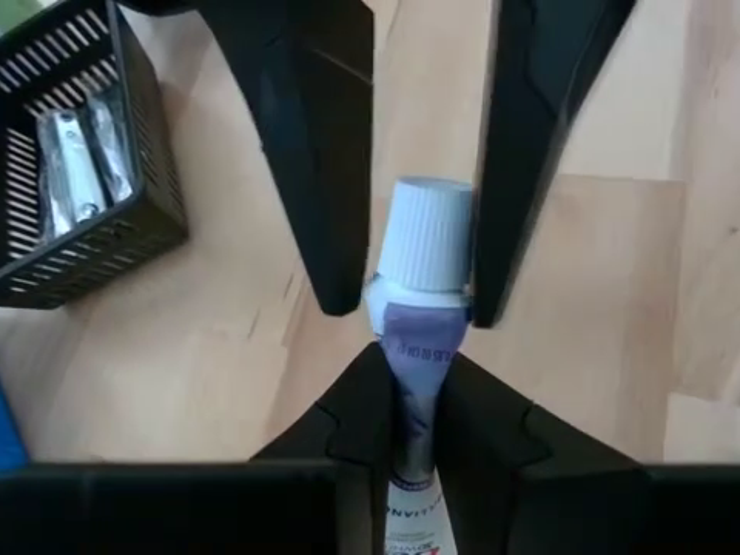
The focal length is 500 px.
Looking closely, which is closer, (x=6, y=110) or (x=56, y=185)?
(x=56, y=185)

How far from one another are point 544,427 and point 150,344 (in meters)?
0.206

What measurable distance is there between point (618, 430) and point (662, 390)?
1.9 centimetres

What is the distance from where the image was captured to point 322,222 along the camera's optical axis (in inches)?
3.66

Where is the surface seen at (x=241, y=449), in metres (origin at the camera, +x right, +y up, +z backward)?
(-0.052, -0.069, -0.198)

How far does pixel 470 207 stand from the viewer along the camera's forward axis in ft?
0.279

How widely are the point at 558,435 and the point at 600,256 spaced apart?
138 millimetres

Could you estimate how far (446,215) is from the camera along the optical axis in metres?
0.084

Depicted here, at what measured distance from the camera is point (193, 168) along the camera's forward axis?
0.859 ft

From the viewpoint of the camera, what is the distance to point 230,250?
23.6cm

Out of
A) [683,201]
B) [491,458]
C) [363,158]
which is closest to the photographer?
[491,458]

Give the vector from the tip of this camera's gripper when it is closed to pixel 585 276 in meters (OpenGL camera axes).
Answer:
(0.070, 0.020, -0.075)

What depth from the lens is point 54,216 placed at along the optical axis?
0.863 feet

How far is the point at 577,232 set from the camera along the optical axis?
0.627ft

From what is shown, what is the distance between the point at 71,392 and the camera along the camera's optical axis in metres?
0.233

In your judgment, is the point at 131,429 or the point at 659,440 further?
the point at 131,429

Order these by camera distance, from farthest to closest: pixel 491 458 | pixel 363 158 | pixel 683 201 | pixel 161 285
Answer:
pixel 161 285
pixel 683 201
pixel 363 158
pixel 491 458

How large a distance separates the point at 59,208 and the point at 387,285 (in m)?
0.242

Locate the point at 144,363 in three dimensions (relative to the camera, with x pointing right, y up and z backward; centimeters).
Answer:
(-10.4, -3.9, -22.7)

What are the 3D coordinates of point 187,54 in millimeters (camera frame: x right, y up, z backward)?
(-110, 133, -298)

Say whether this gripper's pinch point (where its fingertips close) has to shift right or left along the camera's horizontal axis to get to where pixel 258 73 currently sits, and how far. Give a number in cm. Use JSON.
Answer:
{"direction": "left", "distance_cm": 2.9}

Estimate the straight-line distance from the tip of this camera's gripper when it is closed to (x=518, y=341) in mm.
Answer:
86

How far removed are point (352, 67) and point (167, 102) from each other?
0.720 feet

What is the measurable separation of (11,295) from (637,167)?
268mm

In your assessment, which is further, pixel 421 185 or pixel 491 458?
pixel 421 185

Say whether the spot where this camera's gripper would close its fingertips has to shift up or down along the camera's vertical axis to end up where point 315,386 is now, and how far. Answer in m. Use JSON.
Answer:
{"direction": "down", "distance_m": 0.023}

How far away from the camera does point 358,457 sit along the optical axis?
0.061 metres
